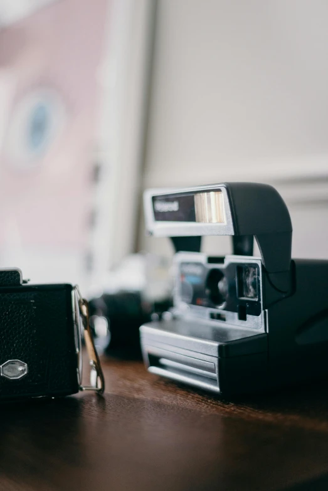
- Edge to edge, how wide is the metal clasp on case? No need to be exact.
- 1 cm.
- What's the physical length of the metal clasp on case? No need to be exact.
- 7 cm.
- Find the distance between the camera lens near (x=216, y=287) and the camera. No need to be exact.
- 61 cm.
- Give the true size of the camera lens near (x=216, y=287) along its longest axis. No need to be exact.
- 3 cm.
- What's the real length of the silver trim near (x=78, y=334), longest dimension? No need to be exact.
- 6 cm.
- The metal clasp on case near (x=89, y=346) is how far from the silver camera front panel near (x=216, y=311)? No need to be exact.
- 9 cm.
